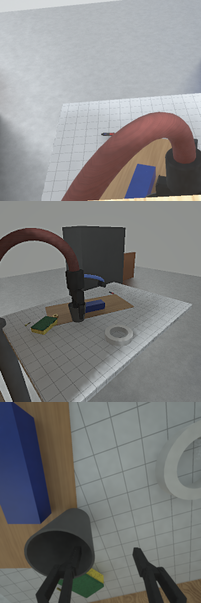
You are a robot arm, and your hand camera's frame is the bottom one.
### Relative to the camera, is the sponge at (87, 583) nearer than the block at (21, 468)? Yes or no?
No

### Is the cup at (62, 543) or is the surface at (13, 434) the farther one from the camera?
The cup at (62, 543)

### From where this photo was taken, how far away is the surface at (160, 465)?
15.1 cm

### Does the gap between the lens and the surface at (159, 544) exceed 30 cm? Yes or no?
No

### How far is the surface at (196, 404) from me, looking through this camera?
13.5 cm

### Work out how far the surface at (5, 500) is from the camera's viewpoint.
13.7 cm

